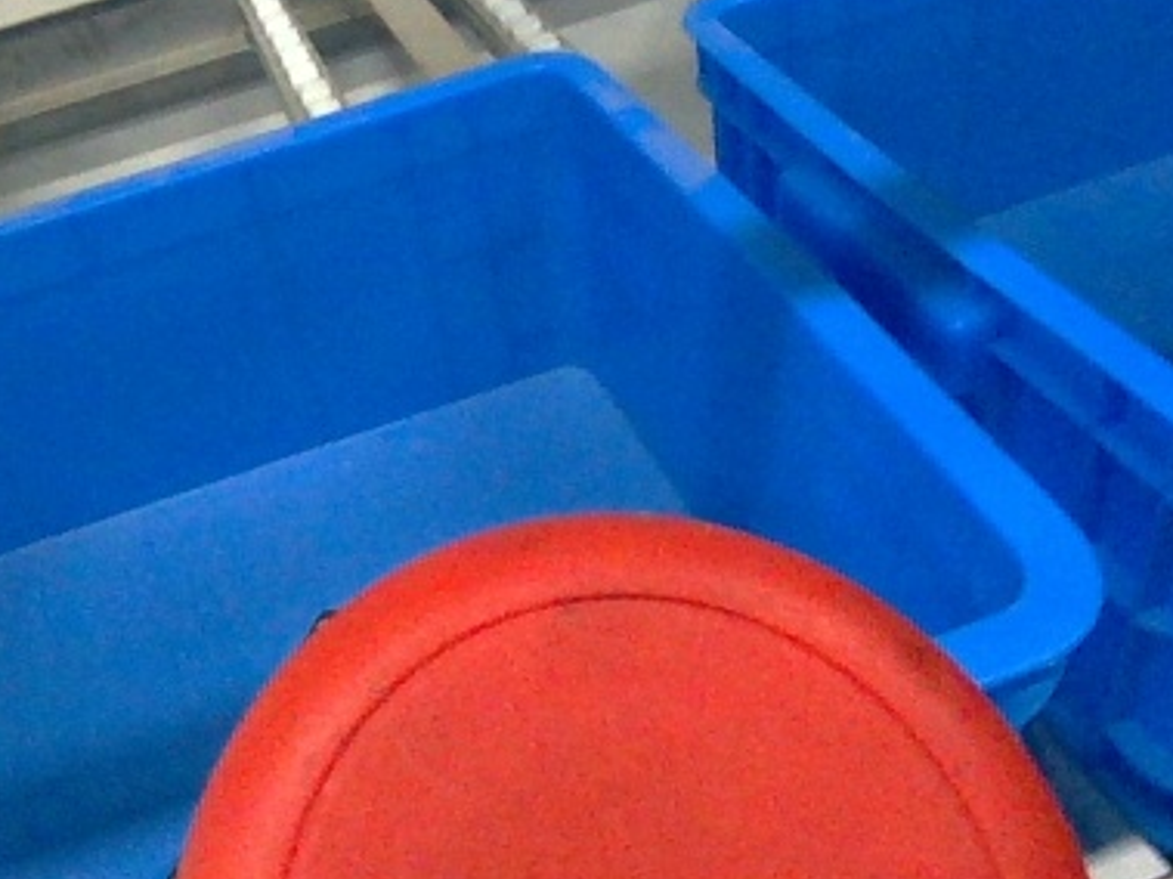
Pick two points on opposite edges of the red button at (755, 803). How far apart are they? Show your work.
Real span: about 4.8 cm
Endpoints: (202, 803), (1056, 803)
Span in pixels = 1056 - 202 = 854 px
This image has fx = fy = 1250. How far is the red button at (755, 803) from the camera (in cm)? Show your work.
Depth = focal length * real span / span in pixels = 1250 * 4.8 / 854 = 7.0 cm
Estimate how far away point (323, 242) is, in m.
0.501
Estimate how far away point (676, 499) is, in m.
0.500
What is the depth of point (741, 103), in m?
0.467
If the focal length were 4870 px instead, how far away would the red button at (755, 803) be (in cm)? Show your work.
Depth = focal length * real span / span in pixels = 4870 * 4.8 / 854 = 27.4 cm
